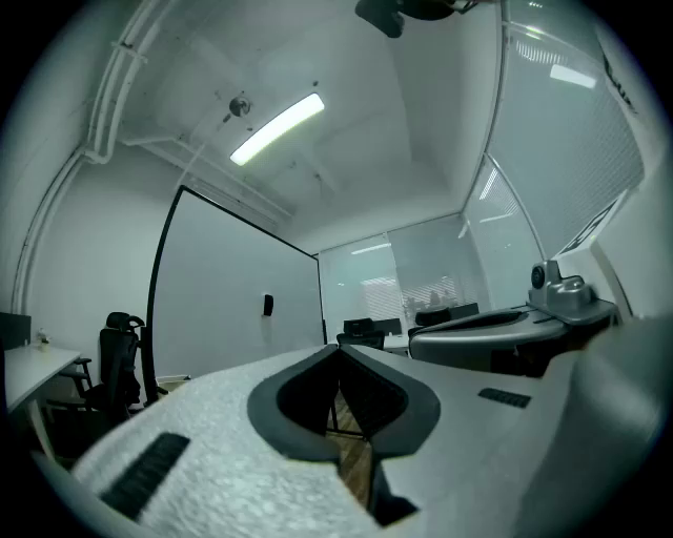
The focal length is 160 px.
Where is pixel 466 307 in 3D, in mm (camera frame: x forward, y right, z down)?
(1793, 1777, 540)

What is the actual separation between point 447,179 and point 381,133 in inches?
52.75

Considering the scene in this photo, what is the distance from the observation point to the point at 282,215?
3.506 m

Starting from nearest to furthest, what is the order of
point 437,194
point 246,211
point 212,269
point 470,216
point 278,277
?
1. point 212,269
2. point 278,277
3. point 470,216
4. point 437,194
5. point 246,211

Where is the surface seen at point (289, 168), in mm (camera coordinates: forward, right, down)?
(2457, -826, -1750)

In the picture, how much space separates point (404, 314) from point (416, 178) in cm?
238.9

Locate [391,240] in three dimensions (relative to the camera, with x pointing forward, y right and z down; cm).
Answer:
(248.5, 89.3, -45.9)

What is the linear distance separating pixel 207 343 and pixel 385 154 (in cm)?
331.8

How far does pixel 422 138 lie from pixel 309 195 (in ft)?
7.994

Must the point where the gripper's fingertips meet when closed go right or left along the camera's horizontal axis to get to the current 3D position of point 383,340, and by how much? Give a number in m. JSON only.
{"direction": "right", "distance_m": 0.471}

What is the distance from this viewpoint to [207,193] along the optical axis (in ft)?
6.827

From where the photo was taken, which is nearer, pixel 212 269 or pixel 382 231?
pixel 212 269

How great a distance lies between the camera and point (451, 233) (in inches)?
82.54

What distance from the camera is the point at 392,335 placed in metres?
2.120

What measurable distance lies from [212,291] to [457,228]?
9.520ft

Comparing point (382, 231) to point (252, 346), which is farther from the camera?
point (382, 231)

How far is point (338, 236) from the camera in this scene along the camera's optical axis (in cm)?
292.9

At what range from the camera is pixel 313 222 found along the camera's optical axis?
3.239 metres

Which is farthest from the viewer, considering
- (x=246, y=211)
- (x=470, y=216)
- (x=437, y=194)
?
(x=246, y=211)

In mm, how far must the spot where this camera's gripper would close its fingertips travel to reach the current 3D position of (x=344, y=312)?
2561

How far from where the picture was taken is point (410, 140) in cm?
211.9

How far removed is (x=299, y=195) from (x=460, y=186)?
2974 millimetres

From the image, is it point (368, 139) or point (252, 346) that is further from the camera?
point (368, 139)

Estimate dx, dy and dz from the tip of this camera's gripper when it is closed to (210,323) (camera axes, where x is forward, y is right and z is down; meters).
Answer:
(0.398, -0.502, 0.163)

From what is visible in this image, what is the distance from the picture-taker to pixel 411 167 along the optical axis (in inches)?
100.28

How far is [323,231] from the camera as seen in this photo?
3092 mm

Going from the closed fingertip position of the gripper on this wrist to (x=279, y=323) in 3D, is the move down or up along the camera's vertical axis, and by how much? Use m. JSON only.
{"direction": "down", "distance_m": 0.267}
